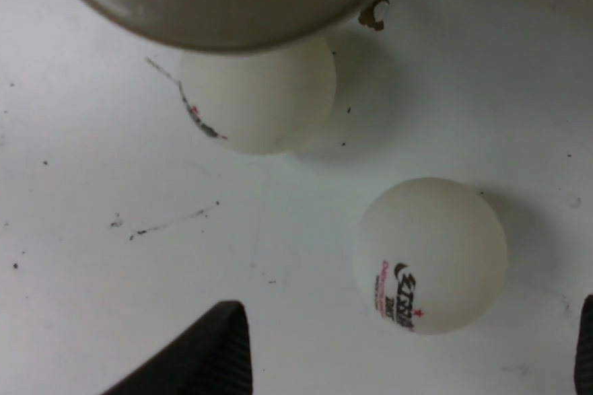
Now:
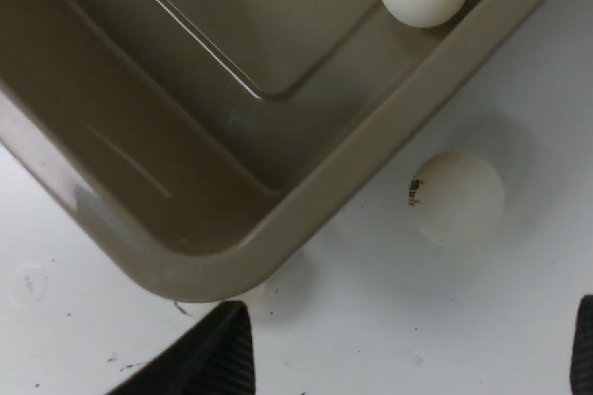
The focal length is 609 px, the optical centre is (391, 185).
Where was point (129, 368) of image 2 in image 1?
[142, 235]
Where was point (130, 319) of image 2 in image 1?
[135, 165]
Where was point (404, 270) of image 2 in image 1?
[543, 64]
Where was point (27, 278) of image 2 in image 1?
out of view
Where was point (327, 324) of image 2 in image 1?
[427, 154]
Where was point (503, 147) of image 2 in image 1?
out of view
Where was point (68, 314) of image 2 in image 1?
[45, 162]
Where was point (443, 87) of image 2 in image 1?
out of view
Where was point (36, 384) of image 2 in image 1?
[14, 264]
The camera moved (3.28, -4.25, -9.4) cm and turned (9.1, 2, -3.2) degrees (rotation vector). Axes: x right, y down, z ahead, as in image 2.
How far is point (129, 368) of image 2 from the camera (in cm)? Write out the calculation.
In image 1: (142, 235)
Lens distortion: small
Corrected for the turn = (142, 235) rotated by (-9.1, -2, 3.2) degrees = (105, 321)
Parallax in y = 321 - 368 = -47 px
Pixels from centre = 321 - 185 = 136 px
Depth = (focal length × move down - pixels from centre × move ahead) / parallax = (609 × (-4.25) - 136 × (-9.4)) / (-47) = (-2588.25 - (-1278.4)) / (-47) = -1309.85 / (-47) = 27.9 cm
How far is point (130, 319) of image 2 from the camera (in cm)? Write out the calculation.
In image 1: (135, 165)
Lens distortion: small
Corrected for the turn = (135, 165) rotated by (-9.1, -2, 3.2) degrees = (107, 247)
Parallax in y = 247 - 319 = -72 px
Pixels from centre = 247 - 185 = 62 px
Depth = (focal length × move down - pixels from centre × move ahead) / parallax = (609 × (-4.25) - 62 × (-9.4)) / (-72) = (-2588.25 - (-582.8)) / (-72) = -2005.45 / (-72) = 27.9 cm
